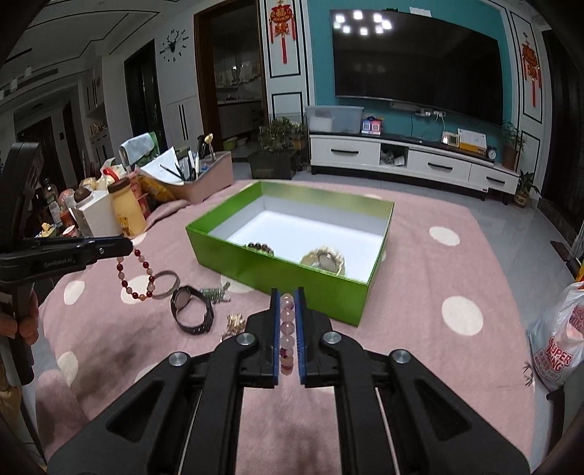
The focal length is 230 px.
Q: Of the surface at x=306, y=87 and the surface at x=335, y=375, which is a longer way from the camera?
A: the surface at x=306, y=87
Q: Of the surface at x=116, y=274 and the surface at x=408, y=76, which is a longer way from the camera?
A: the surface at x=408, y=76
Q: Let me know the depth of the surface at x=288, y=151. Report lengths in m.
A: 1.89 m
